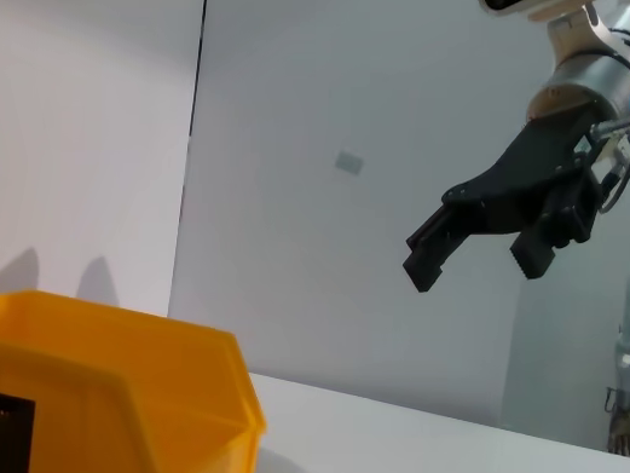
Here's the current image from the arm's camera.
What's the z-distance of the surface at (x=504, y=356) from the camera in inches? Round it. 32 in.
The surface at (x=243, y=247): how much farther than the surface at (x=82, y=167) in inches? Round it. 8 in.
Is it the surface at (x=184, y=304) or the surface at (x=9, y=386) that's farther from the camera? The surface at (x=184, y=304).
How far away does the surface at (x=55, y=128) sit from the point where this was shot in inches? Round it. 24 in.
how far the surface at (x=184, y=304) from the surface at (x=9, y=386)
[inches] Round it. 18 in.
Compute the depth of the surface at (x=301, y=438) in camera coordinates. [inches] Round it. 26 in.
Distance between the surface at (x=504, y=356) and the surface at (x=82, y=167) please
[inches] Round it. 19 in.
For the log: distance between the surface at (x=55, y=128) and the surface at (x=301, y=438) in inches? Round it. 14 in.
